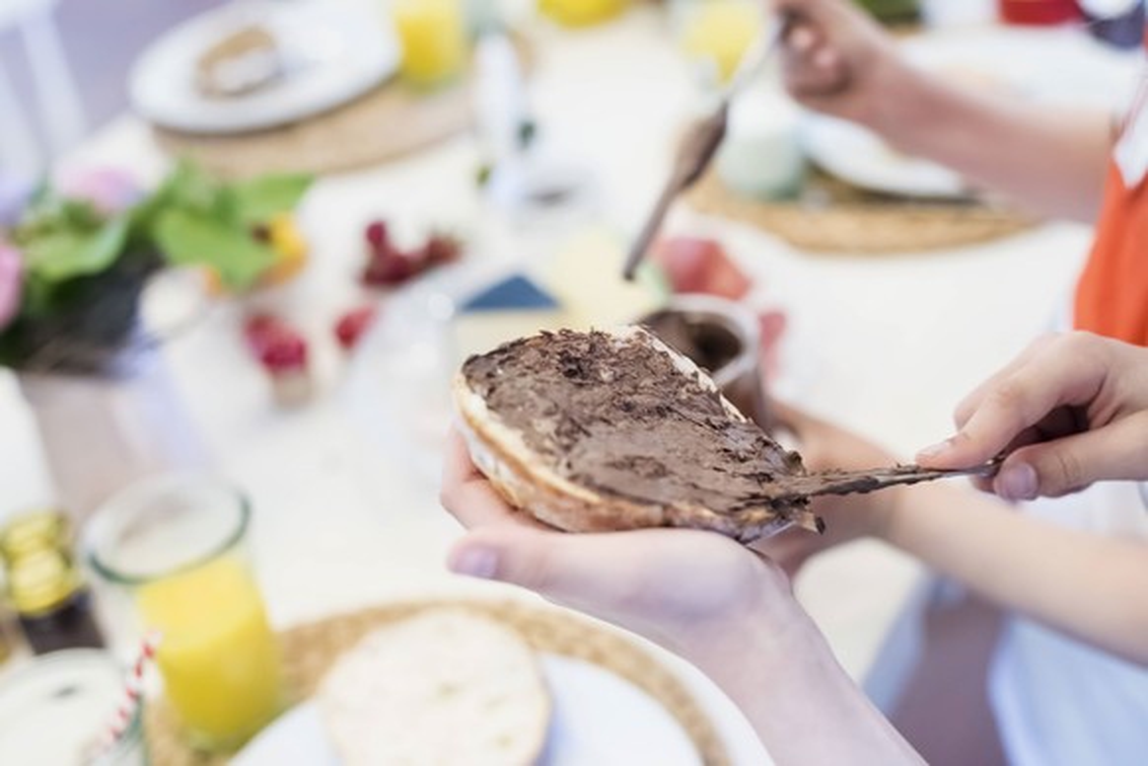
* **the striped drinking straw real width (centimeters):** 0.7
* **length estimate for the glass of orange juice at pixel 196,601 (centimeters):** 12.4
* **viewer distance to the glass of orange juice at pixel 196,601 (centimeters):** 83.6
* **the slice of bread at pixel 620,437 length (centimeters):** 12.8
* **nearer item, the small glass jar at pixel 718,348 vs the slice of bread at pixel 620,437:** slice of bread
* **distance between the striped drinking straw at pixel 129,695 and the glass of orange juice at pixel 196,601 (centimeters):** 7.6
